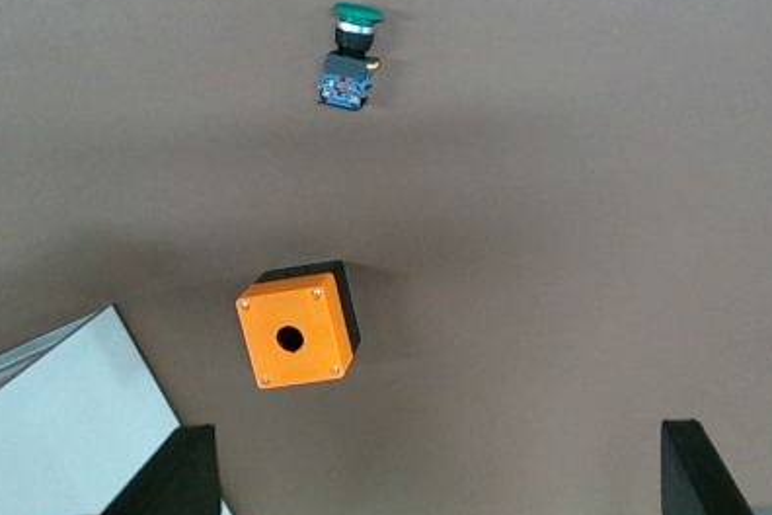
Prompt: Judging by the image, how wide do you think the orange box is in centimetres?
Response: 8.7 cm

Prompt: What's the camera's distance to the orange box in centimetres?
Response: 58.8 cm

